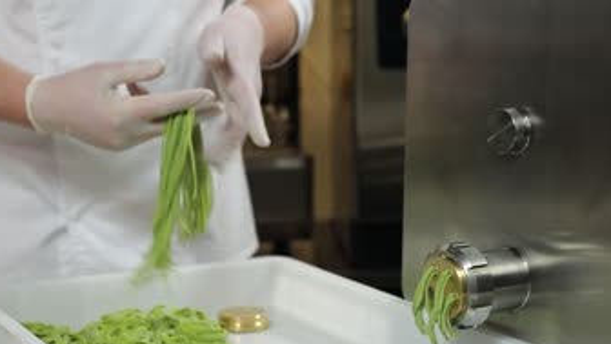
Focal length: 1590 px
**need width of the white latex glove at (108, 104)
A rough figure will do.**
9cm

